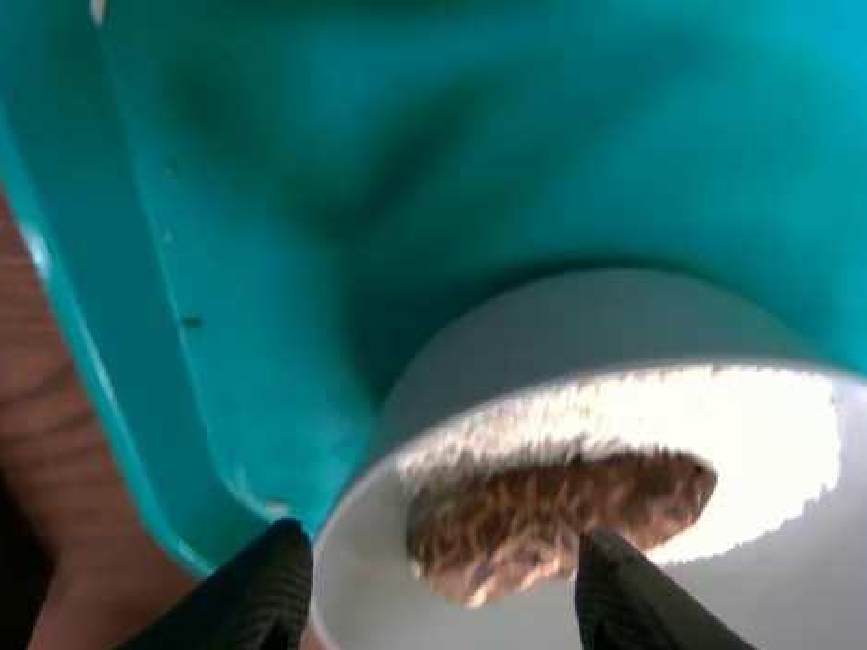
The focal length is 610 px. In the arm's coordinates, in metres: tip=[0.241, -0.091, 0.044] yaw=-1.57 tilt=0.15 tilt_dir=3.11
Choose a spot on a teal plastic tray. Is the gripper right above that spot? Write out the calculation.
Teal plastic tray: at (406, 151)
Going straight down, the gripper lands at: (444, 352)
Offset right in the image ≈ -0.007 m
Offset up in the image ≈ 0.047 m
Image right, in the arm's axes = (cos(yaw), sin(yaw)) = (cos(-1.57), sin(-1.57)) = (0.001, -1.000)
Image up, in the arm's axes = (-sin(yaw), cos(yaw)) = (1.000, 0.001)
Move = offset right × image right + offset up × image up = -0.007 × (0.001, -1.000) + 0.047 × (1.000, 0.001) = (0.047, 0.007) m
Target = tip + move = (0.241, -0.091) + (0.047, 0.007) = (0.288, -0.084) m
Length of the move = √(0.047² + 0.007²) = 0.048 m
Lined up (within 0.02 m)? 0.048 ≥ 0.02, so no
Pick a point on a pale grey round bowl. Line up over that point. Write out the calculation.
Pale grey round bowl: at (596, 326)
Going straight down, the gripper lands at: (444, 352)
Offset right in the image ≈ 0.024 m
Offset up in the image ≈ 0.030 m
Image right, in the arm's axes = (cos(yaw), sin(yaw)) = (cos(-1.57), sin(-1.57)) = (0.001, -1.000)
Image up, in the arm's axes = (-sin(yaw), cos(yaw)) = (1.000, 0.001)
Move = offset right × image right + offset up × image up = 0.024 × (0.001, -1.000) + 0.030 × (1.000, 0.001) = (0.030, -0.024) m
Target = tip + move = (0.241, -0.091) + (0.030, -0.024) = (0.271, -0.115) m
Length of the move = √(0.030² + (-0.024)²) = 0.038 m
Already lined up (within 0.02 m)? 0.038 ≥ 0.02, so no
